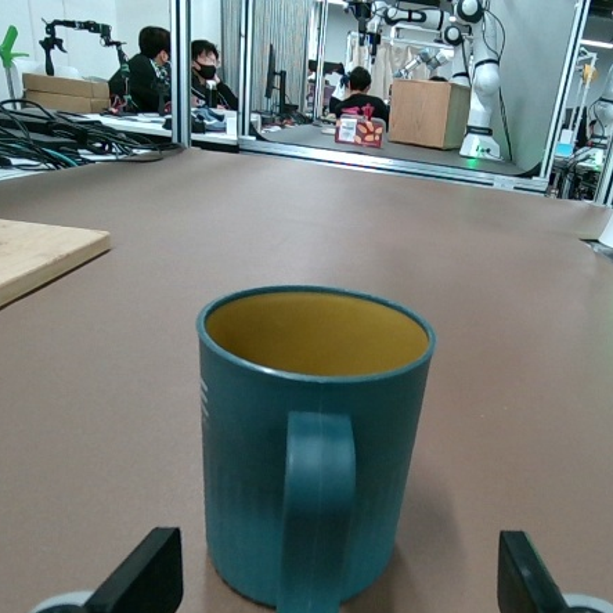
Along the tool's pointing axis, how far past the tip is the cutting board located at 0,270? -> Around 25.3 centimeters
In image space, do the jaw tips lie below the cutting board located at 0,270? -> Yes
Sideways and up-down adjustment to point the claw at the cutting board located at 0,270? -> Left by 27.9 centimeters; up by 9.2 centimeters
